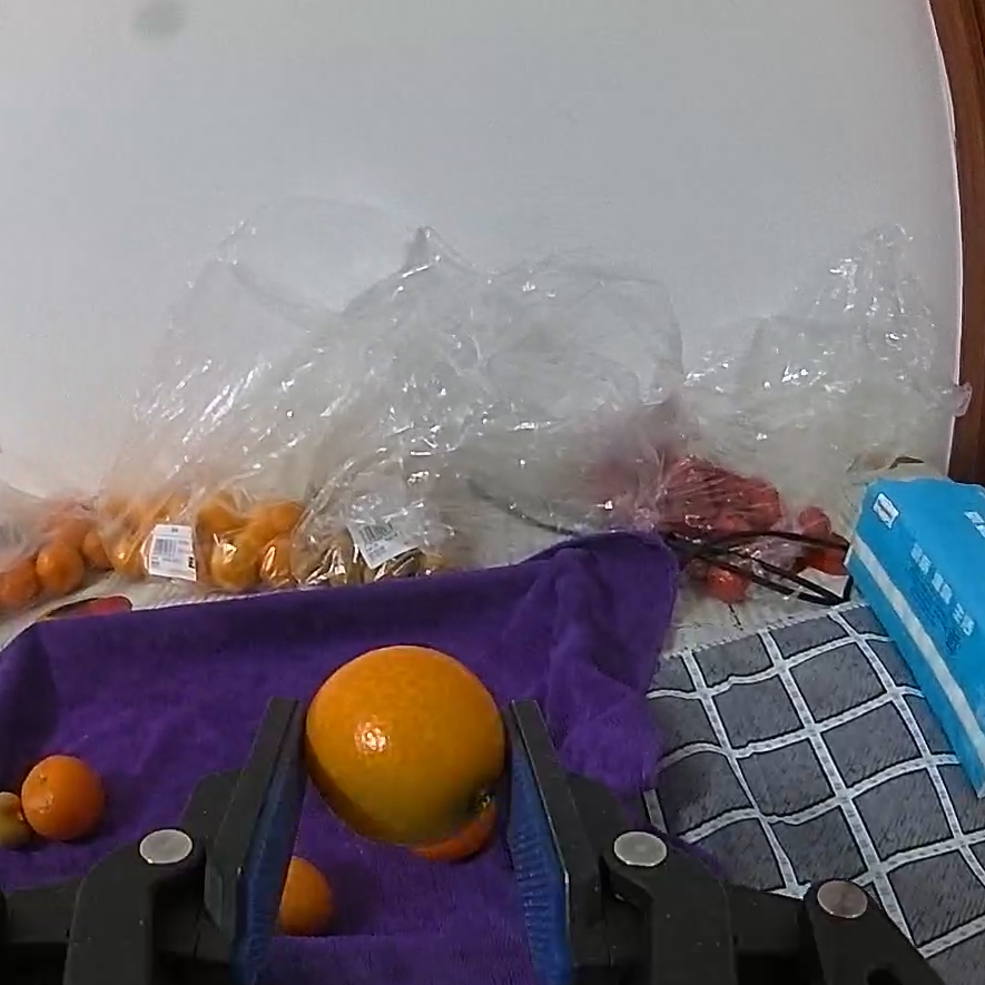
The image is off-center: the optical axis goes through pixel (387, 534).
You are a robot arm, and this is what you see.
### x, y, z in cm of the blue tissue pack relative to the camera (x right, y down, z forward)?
(22.9, 0.6, 24.8)

